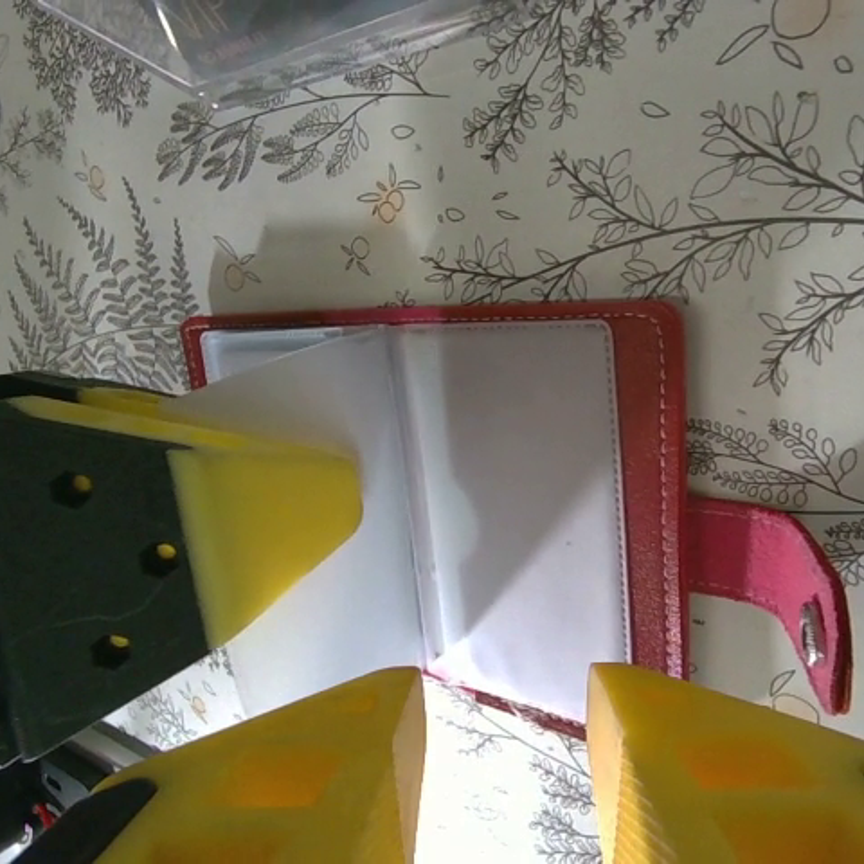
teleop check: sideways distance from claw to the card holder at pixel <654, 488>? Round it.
right: 0.03 m
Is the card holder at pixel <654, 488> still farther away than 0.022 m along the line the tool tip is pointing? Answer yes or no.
yes
